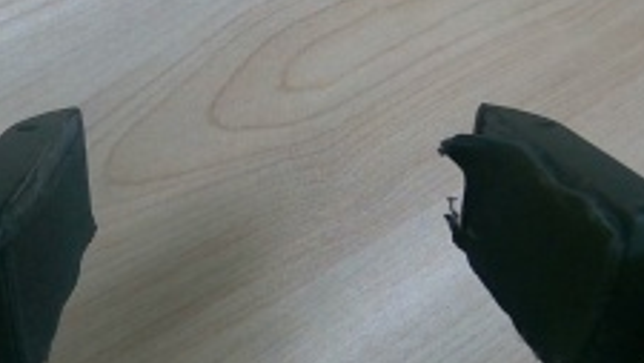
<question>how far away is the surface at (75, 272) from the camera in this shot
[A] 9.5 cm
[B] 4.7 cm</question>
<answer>A</answer>
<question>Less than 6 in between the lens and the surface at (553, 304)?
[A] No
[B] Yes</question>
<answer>B</answer>
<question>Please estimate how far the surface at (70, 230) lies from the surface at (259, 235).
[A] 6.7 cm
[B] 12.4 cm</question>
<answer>A</answer>
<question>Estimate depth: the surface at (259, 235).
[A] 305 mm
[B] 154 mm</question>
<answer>B</answer>
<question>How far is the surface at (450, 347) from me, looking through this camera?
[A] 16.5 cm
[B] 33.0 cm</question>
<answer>A</answer>
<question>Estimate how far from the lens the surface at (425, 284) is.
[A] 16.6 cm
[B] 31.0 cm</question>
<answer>A</answer>
